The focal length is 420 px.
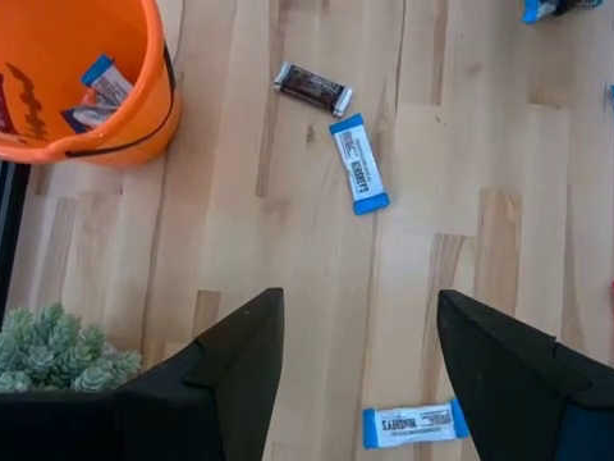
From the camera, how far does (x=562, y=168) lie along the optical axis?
1.324 ft

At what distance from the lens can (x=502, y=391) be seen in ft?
0.241

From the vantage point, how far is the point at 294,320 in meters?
0.399

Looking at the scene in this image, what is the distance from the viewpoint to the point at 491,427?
7.9 centimetres

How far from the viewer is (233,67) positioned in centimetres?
43.2

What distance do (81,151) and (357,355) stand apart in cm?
28.6

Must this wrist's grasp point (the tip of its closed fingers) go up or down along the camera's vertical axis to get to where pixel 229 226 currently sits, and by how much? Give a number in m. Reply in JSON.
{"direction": "up", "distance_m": 0.025}

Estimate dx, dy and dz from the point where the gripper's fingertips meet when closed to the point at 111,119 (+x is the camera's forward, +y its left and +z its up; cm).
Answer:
(18.0, 14.8, 9.6)

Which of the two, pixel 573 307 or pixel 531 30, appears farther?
pixel 531 30

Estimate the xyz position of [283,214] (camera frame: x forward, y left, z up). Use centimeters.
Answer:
(41.2, 2.3, 1.6)

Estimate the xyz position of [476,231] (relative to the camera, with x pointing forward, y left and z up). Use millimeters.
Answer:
(400, -167, -1)

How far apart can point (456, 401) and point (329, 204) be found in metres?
0.221

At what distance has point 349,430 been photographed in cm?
38.5

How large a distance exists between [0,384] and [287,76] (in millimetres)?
344

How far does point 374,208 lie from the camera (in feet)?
1.318

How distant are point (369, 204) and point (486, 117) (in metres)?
0.152

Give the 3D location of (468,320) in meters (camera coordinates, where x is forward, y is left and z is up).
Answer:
(0.085, -0.034, -0.019)

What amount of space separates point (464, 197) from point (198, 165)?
26.8 cm

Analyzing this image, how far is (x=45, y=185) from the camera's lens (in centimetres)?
42.7

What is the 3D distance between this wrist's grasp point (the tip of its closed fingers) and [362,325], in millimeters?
298

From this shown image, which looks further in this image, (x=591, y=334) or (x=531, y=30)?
(x=531, y=30)

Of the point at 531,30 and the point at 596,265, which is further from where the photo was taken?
the point at 531,30

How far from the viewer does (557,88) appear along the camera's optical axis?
0.413 m

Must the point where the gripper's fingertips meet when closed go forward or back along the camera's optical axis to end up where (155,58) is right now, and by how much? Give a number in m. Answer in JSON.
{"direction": "forward", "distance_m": 0.185}

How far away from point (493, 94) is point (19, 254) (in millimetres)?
503
